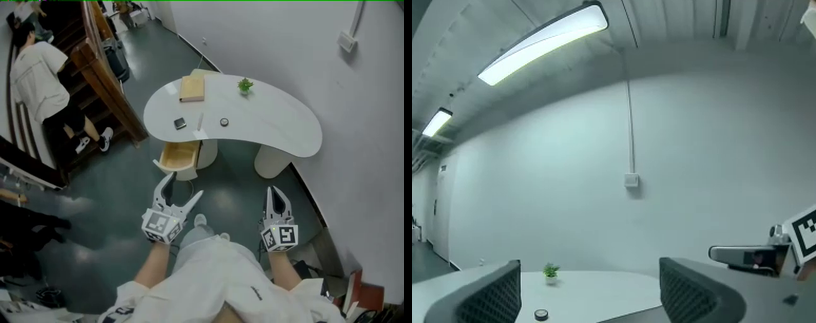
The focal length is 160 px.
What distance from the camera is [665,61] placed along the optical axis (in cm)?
127.9

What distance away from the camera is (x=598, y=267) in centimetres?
95.9

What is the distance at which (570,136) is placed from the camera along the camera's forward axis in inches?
52.96

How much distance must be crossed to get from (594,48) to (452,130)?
10.620 ft

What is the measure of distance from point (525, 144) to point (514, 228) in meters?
0.88

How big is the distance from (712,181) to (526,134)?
5.624 ft

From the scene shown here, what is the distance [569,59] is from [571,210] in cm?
149.9

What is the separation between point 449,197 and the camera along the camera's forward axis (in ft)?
6.13

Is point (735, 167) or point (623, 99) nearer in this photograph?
point (735, 167)

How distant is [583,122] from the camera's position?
52.96 inches

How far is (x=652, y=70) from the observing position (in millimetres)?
1292

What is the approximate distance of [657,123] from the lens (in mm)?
1144

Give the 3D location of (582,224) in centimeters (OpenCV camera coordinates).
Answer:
(-22.7, 46.1, 108.8)

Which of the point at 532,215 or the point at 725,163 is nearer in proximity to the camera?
the point at 725,163

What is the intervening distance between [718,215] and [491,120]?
2.78 m

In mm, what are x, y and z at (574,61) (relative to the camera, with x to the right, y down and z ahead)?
(-393, -1067, 1529)

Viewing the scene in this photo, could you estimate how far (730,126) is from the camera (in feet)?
3.25

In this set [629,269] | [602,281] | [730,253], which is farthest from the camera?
[629,269]

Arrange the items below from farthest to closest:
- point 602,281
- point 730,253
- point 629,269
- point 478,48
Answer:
1. point 478,48
2. point 629,269
3. point 602,281
4. point 730,253

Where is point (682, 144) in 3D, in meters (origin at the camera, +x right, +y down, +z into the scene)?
(0.462, -0.122, 1.054)

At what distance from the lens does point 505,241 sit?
4.124 feet

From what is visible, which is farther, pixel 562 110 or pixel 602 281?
pixel 562 110

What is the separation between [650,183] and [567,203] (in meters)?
0.65
